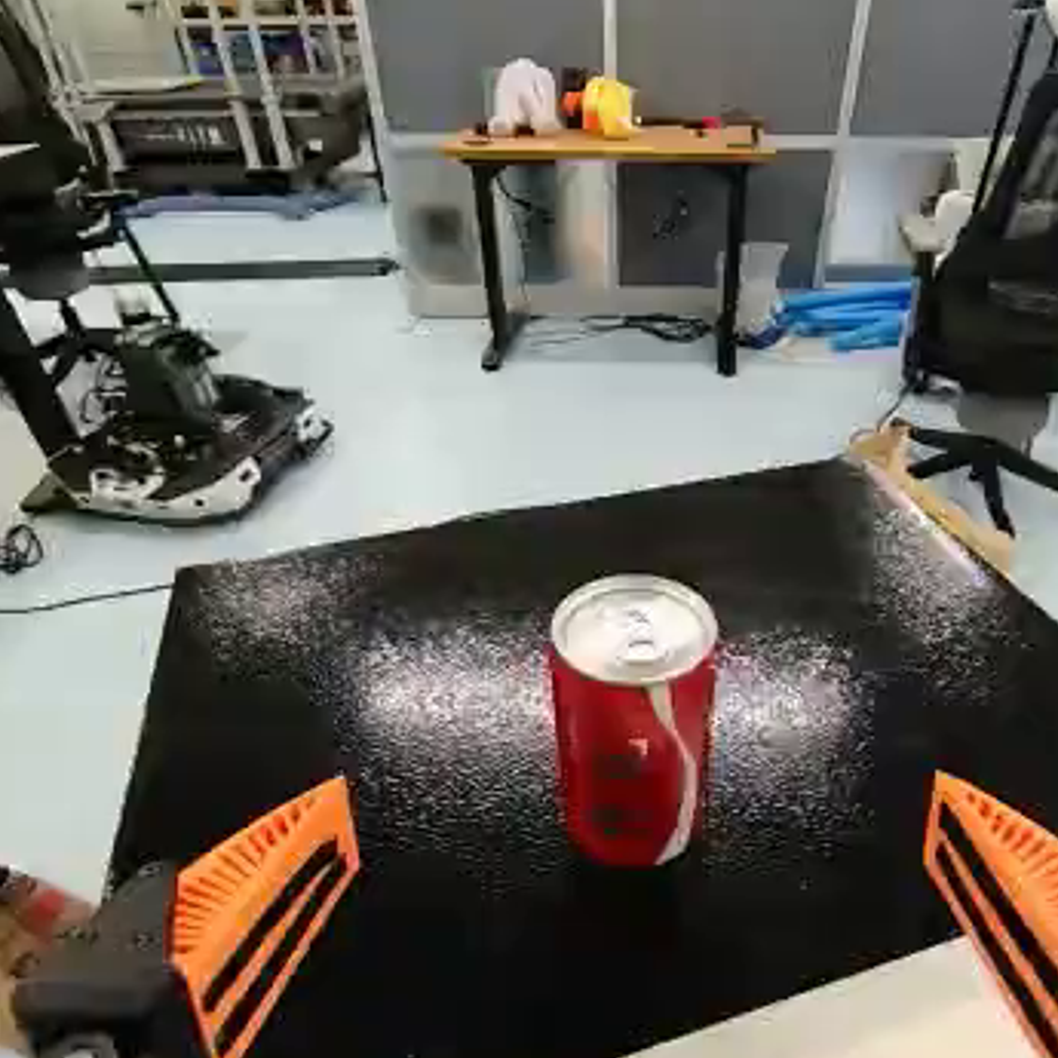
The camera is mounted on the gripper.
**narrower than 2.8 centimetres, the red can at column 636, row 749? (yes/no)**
No

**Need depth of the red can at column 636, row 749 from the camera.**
23.8 centimetres

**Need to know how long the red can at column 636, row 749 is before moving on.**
11.1 centimetres

